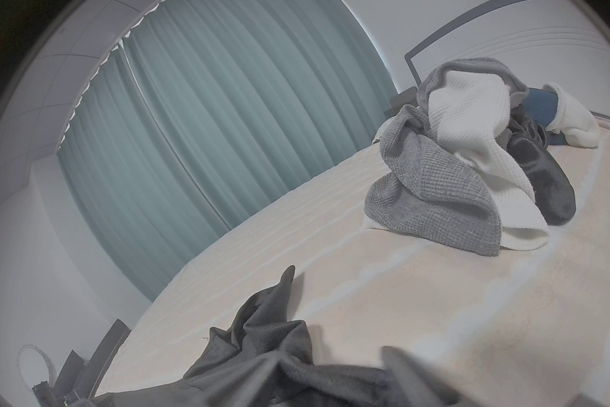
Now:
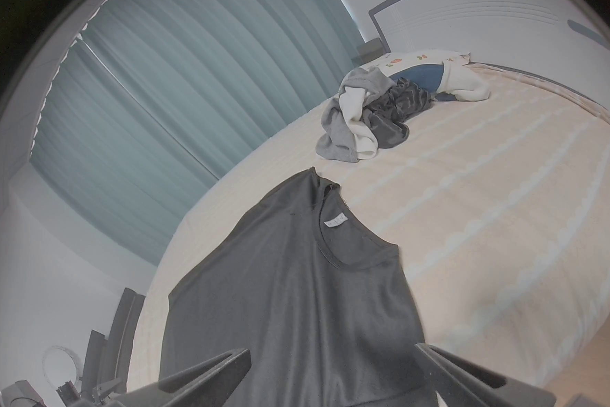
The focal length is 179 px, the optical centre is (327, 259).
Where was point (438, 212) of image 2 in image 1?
out of view
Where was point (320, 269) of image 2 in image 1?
out of view
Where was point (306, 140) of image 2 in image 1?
[338, 192]
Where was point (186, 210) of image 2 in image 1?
[193, 255]
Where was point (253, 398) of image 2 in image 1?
out of view
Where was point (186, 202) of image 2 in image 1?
[194, 247]
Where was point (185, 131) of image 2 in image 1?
[204, 170]
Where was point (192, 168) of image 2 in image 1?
[205, 211]
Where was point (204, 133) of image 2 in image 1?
[223, 177]
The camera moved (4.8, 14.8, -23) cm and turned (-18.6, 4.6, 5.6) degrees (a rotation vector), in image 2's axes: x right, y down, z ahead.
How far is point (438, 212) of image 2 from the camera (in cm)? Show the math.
Match in image 1: out of view, so can't triangulate
Depth: about 18.8 cm
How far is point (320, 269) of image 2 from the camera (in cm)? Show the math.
Match in image 1: out of view, so can't triangulate
Depth: about 21.5 cm
